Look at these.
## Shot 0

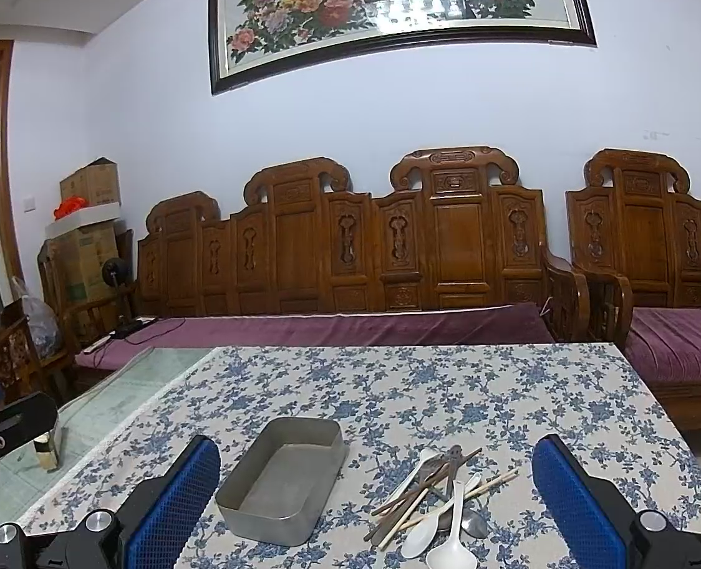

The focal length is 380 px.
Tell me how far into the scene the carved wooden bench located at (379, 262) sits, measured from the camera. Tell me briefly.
Depth: 5.2 feet.
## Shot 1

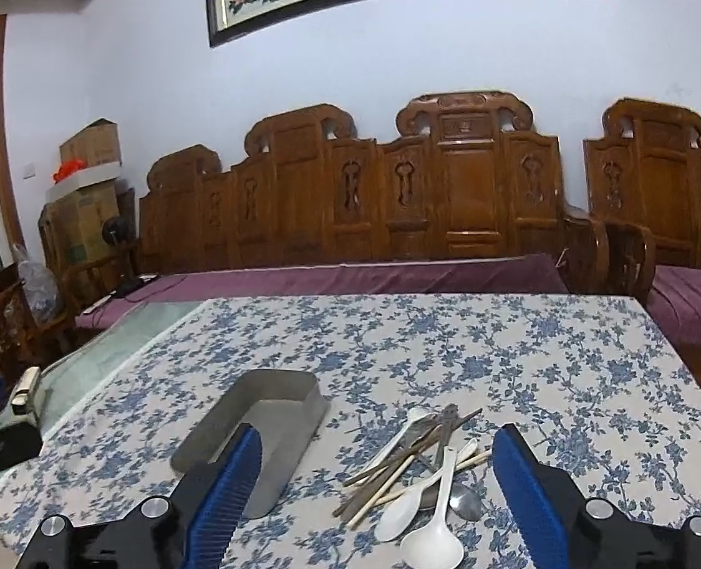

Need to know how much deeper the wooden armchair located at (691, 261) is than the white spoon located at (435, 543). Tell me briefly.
2.5 feet, approximately.
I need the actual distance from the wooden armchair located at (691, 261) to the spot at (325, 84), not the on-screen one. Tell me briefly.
5.4 feet
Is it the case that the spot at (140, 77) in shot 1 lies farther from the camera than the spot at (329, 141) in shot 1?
Yep.
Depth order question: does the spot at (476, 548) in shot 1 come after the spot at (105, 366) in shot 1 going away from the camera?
Nope.
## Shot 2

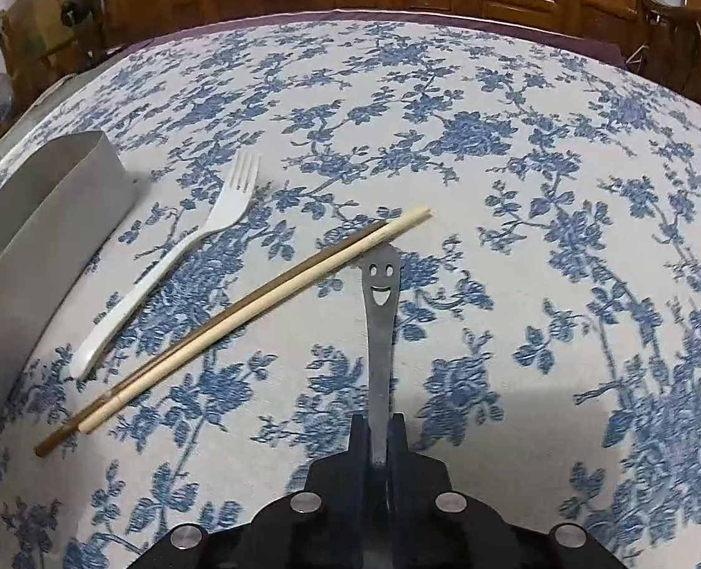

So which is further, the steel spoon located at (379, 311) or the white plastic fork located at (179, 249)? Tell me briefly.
The white plastic fork sits farther back.
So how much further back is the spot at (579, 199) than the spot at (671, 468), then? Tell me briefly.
Looks like 0.3 feet.
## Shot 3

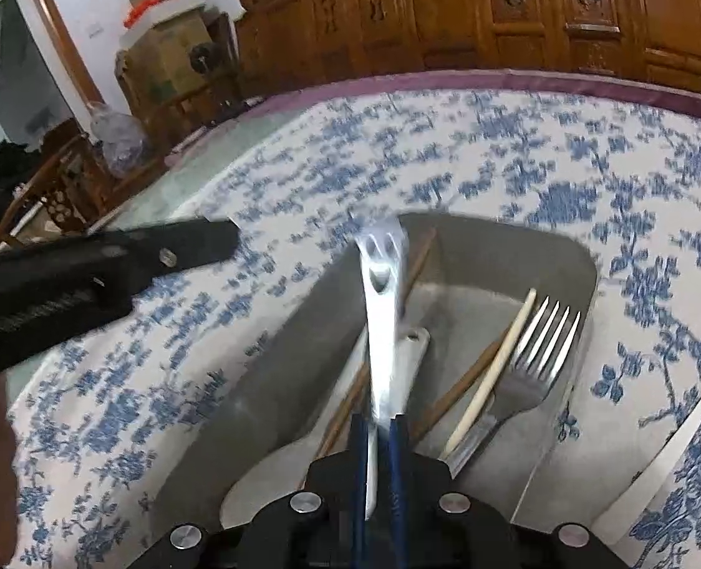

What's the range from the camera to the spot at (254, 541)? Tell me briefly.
About 0.2 feet from the camera.
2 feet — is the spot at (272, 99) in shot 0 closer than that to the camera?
Nope.
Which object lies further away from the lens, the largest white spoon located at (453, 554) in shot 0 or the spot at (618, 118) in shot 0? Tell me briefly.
That would be the spot at (618, 118) in shot 0.
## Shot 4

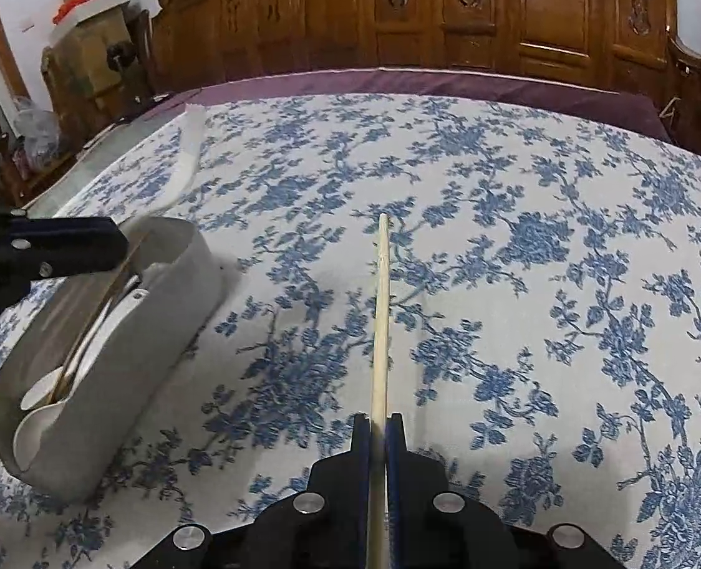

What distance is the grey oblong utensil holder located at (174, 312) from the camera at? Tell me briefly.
0.7 feet from the camera.
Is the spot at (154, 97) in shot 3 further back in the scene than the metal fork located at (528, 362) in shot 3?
Yep.
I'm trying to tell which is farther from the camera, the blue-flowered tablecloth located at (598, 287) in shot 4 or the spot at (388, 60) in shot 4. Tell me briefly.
The spot at (388, 60) in shot 4 is the more distant one.
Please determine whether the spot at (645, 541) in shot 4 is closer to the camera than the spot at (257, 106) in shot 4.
Yep.
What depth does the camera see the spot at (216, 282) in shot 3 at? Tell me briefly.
I'd say 1.1 feet.
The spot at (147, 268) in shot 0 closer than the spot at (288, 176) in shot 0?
Nope.
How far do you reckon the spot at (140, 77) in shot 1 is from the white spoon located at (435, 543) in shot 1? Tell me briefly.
~8.1 feet
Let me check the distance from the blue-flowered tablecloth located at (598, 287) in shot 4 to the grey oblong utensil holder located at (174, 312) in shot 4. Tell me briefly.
Approximately 0.9 feet.
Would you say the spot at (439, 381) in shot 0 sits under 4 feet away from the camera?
Yep.
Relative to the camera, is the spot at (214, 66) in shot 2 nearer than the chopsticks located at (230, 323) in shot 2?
Nope.
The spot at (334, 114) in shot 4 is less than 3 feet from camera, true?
Yep.
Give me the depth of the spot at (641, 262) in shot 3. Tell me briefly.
Roughly 0.6 feet from the viewpoint.
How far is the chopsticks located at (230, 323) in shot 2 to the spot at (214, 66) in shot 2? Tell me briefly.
They're about 1.3 feet apart.
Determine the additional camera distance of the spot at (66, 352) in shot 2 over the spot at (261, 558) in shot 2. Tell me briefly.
By about 0.4 feet.
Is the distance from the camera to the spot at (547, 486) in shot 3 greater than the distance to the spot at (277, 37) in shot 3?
Nope.
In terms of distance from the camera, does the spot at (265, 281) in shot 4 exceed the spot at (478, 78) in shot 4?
Nope.
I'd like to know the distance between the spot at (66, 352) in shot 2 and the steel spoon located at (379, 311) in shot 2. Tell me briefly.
Somewhere around 0.5 feet.
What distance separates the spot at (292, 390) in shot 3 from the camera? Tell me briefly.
Roughly 0.6 feet.
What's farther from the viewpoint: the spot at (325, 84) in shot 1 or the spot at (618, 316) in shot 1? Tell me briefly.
I think the spot at (325, 84) in shot 1.
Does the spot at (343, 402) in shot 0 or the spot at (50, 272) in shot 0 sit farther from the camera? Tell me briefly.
I think the spot at (50, 272) in shot 0.
